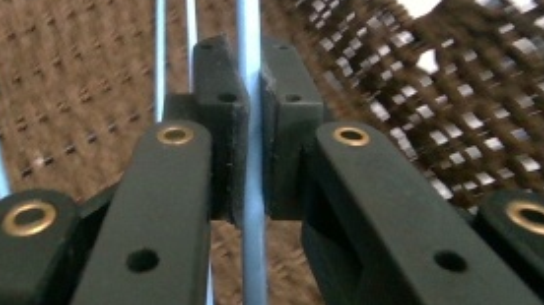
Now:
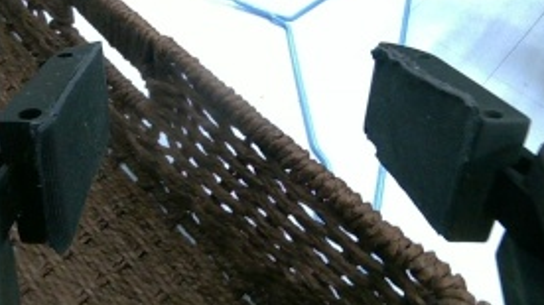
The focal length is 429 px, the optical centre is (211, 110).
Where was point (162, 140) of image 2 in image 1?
[425, 61]
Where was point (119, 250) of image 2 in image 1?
hidden
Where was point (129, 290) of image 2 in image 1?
hidden
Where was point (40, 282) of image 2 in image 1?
hidden
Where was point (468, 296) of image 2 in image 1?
out of view
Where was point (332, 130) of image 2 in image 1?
hidden
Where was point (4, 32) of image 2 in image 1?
out of view
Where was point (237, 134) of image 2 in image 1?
out of view
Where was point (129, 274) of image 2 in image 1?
hidden
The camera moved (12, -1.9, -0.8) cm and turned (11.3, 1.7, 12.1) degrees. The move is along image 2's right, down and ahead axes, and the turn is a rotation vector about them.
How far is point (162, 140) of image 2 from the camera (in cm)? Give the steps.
Match in image 1: (425, 61)
Lens distortion: small
Corrected for the turn = (425, 61) rotated by (-11.3, -1.7, -12.1) degrees = (401, 104)
Disparity in x = 401 - 162 = 239 px
Pixels from centre = 401 - 211 = 190 px
Depth = (focal length * move right - pixels from centre * move ahead) / disparity = (429 * 12 - 190 * (-0.8)) / 239 = (5148 - (-152)) / 239 = 5300 / 239 = 22.2 cm
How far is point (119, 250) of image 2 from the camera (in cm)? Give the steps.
Match in image 1: hidden, so can't triangulate
Depth by eye ≈ 23.6 cm
